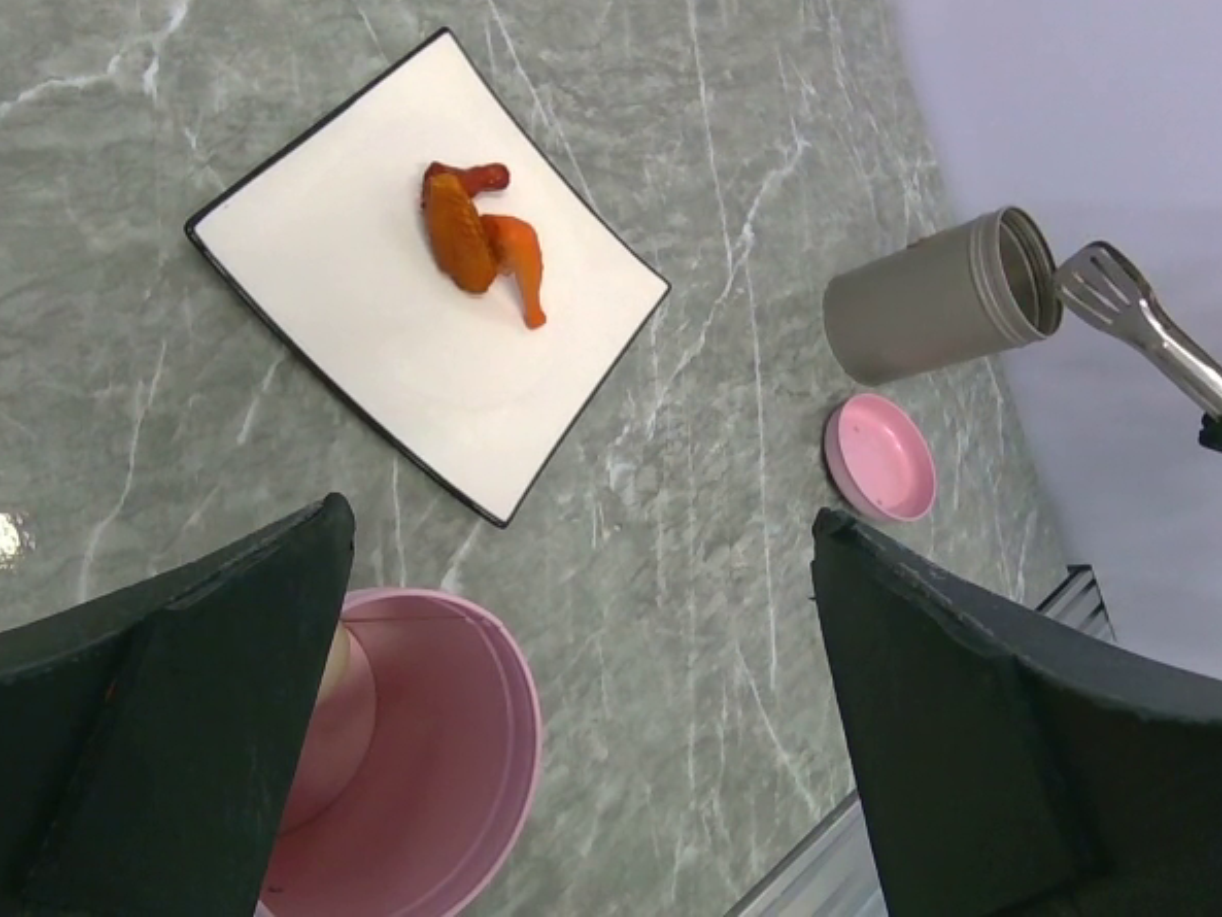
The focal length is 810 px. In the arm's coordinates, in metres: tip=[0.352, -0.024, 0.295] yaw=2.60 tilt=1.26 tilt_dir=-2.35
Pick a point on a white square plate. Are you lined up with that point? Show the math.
White square plate: pixel (318, 238)
Spot straight below the gripper: (228, 609)
Gap right in the picture ≈ 0.011 m
Gap up in the picture ≈ 0.187 m
Picture right, in the arm's axes = (cos(yaw), sin(yaw)) = (cos(2.60), sin(2.60)) = (-0.857, 0.516)
Picture up, in the arm's axes = (-sin(yaw), cos(yaw)) = (-0.516, -0.857)
Move = gap right × picture right + gap up × picture up = 0.011 × (-0.857, 0.516) + 0.187 × (-0.516, -0.857) = (-0.106, -0.155) m
Target = tip + move = (0.352, -0.024) + (-0.106, -0.155) = (0.246, -0.179) m
Length of the move = √((-0.106)² + (-0.155)²) = 0.188 m
Lined up (within 0.02 m)? 0.188 ≥ 0.02, so no
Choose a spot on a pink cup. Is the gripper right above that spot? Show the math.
Pink cup: pixel (423, 825)
Spot straight below the gripper: (228, 609)
Gap right in the picture ≈ 0.060 m
Gap up in the picture ≈ -0.082 m
Picture right, in the arm's axes = (cos(yaw), sin(yaw)) = (cos(2.60), sin(2.60)) = (-0.857, 0.516)
Picture up, in the arm's axes = (-sin(yaw), cos(yaw)) = (-0.516, -0.857)
Move = gap right × picture right + gap up × picture up = 0.060 × (-0.857, 0.516) + (-0.082) × (-0.516, -0.857) = (-0.009, 0.101) m
Target = tip + move = (0.352, -0.024) + (-0.009, 0.101) = (0.343, 0.077) m
Length of the move = √((-0.009)² + 0.101²) = 0.101 m
Lined up (within 0.02 m)? 0.101 ≥ 0.02, so no
